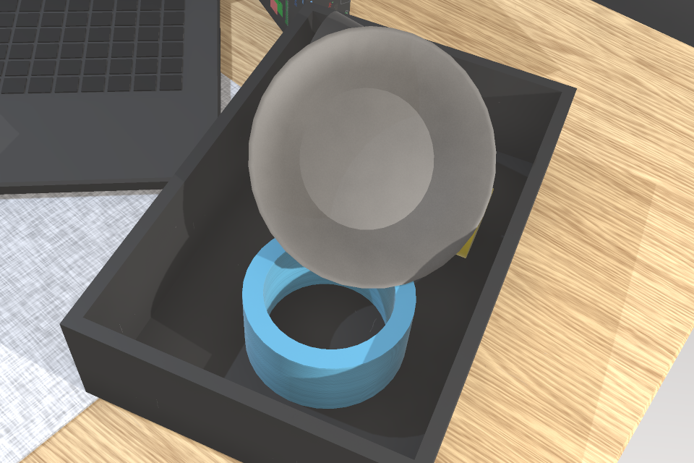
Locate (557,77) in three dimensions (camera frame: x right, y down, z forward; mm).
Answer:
(172, -125, 689)

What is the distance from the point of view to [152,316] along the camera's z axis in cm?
52.2

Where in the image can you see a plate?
(371, 157)

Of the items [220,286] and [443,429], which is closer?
[443,429]

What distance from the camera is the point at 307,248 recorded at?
0.47m

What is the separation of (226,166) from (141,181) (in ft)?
0.23

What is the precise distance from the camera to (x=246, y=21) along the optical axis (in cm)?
70.9

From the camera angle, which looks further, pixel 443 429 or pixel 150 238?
pixel 150 238

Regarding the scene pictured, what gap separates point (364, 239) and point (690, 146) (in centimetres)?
30.6

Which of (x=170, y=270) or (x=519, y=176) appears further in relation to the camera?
(x=519, y=176)

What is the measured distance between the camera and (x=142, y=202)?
0.58 meters

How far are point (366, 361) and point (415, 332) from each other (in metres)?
0.08

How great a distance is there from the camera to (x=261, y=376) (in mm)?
497

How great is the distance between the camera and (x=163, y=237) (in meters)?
0.50

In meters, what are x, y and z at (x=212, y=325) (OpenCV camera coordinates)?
(-0.083, 0.058, 0.520)

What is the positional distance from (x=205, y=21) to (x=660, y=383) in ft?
1.43

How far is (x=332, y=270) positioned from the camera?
1.569 feet

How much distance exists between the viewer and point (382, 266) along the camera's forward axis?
0.49 meters
